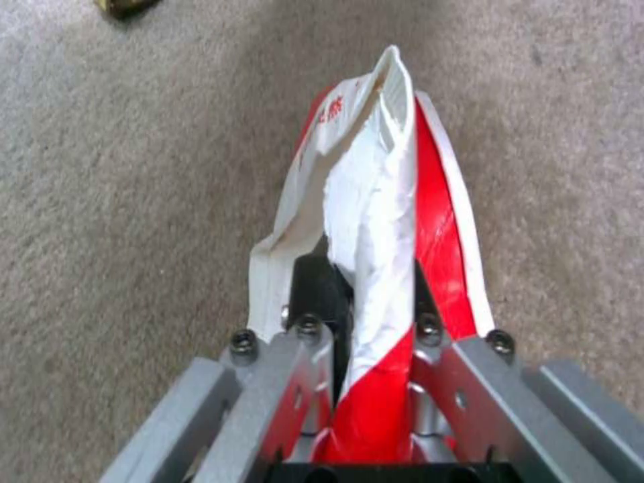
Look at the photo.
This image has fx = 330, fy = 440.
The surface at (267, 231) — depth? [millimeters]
About 154 mm.

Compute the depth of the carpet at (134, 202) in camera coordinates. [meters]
About 0.170 m.

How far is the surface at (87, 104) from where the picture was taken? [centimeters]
About 20.7 cm.

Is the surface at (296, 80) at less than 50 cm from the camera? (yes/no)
Yes.

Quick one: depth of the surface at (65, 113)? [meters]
About 0.206 m.

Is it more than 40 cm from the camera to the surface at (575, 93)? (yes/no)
No.

